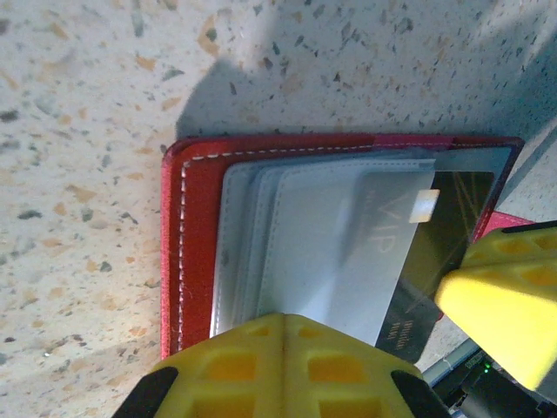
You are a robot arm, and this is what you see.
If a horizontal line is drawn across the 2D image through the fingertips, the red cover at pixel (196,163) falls above it.
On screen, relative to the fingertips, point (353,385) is lower.
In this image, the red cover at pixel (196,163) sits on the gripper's left.
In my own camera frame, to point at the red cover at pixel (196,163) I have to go up.
